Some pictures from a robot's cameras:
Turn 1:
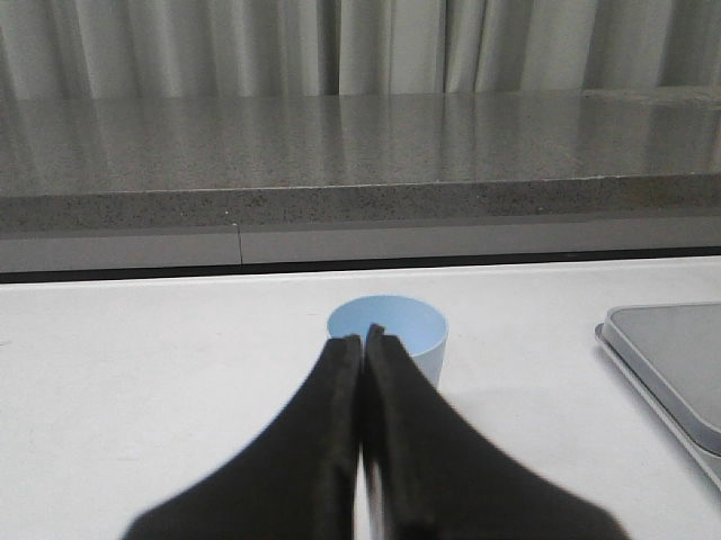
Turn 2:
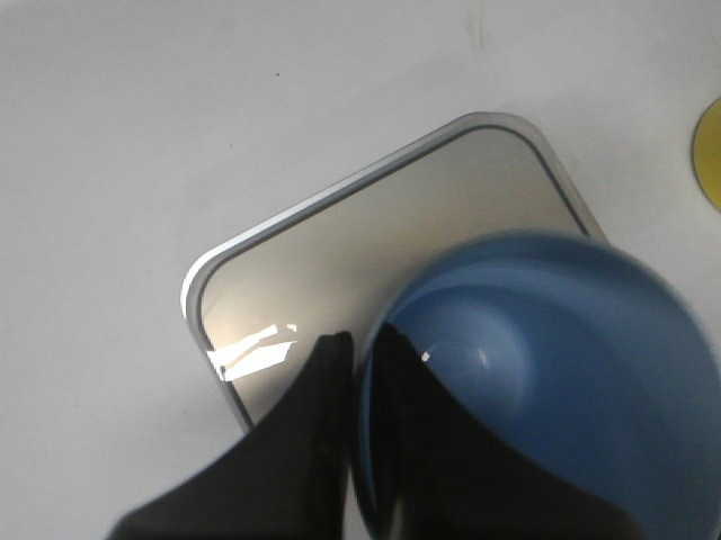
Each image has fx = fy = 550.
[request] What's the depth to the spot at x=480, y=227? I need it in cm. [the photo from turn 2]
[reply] 18.9 centimeters
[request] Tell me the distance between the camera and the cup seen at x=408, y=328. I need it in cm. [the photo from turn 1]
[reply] 37.7 centimeters
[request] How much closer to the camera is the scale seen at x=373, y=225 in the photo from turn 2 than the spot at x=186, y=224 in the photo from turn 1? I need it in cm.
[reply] 37.3 centimeters
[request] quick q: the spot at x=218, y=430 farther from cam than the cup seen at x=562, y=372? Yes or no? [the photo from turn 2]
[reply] yes
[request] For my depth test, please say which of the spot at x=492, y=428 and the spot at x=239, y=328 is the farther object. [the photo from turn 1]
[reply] the spot at x=239, y=328
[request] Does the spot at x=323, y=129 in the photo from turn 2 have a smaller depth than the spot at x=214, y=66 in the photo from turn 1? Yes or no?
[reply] yes
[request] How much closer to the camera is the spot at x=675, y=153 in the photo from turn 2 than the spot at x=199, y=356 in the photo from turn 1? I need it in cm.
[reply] 22.1 centimeters
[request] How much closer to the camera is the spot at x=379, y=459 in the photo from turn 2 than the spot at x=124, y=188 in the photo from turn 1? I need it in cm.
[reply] 46.1 centimeters
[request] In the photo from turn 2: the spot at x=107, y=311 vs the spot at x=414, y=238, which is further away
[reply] the spot at x=107, y=311
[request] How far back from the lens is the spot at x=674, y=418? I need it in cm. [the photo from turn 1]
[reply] 35.3 centimeters
